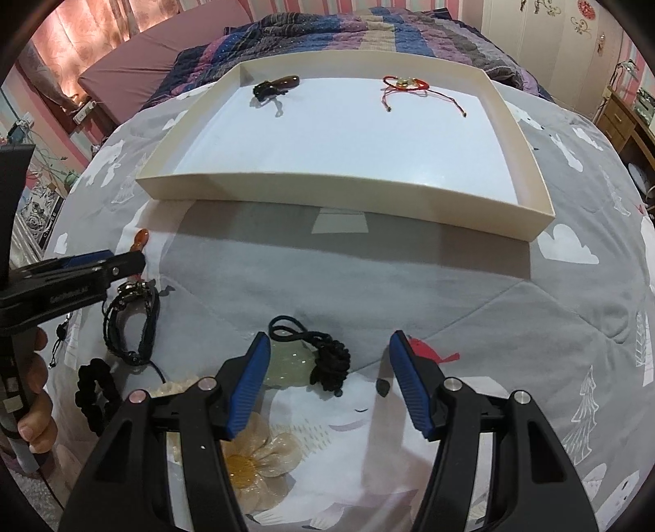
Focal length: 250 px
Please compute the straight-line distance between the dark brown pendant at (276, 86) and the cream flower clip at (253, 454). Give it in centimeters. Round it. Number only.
35

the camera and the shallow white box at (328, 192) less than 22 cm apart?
yes

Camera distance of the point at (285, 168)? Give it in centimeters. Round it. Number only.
19

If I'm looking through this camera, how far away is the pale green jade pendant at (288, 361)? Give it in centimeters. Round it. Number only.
13

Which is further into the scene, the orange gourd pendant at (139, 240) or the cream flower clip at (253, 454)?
orange gourd pendant

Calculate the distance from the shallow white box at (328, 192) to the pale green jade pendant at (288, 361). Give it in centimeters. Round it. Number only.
10

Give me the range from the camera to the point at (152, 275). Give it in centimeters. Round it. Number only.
16

